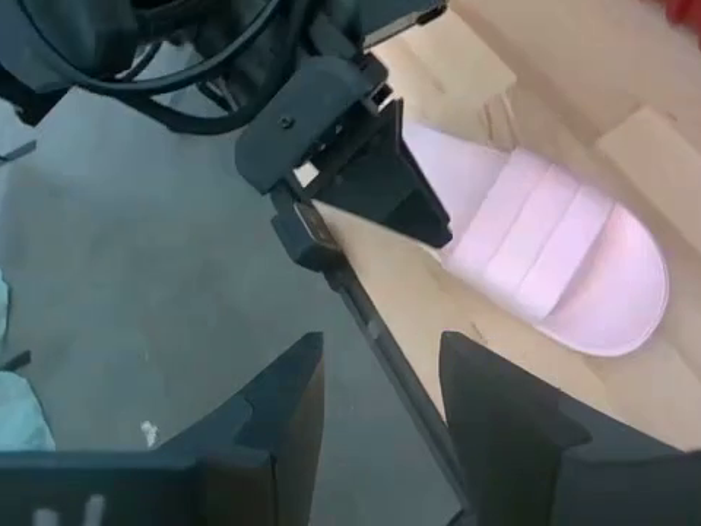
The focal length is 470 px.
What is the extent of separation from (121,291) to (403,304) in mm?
1551

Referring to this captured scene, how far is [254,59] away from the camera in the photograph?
0.711ft

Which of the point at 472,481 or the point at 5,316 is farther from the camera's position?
the point at 5,316

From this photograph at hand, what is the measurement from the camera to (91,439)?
1582mm

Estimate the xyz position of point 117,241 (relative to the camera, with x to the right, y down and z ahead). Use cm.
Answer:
(-85.7, -7.8, 172.9)

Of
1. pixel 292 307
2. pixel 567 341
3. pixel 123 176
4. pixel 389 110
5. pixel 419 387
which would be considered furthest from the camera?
pixel 123 176

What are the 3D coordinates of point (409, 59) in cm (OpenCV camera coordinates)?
(5.2, -17.9, 41.7)

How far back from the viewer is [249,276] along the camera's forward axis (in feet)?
4.795

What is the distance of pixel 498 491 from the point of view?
0.254ft

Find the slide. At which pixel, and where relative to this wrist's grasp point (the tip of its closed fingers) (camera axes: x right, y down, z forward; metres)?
(552,249), offset (0.113, -0.028, 0.179)

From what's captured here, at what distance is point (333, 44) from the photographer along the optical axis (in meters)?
0.210

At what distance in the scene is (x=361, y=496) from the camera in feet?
3.718

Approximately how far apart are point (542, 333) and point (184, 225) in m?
1.471

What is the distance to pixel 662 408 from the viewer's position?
0.951 feet

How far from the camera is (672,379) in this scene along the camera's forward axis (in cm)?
29.1

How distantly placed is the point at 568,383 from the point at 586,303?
60 millimetres

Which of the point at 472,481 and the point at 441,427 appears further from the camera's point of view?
the point at 441,427

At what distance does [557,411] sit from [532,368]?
0.912ft
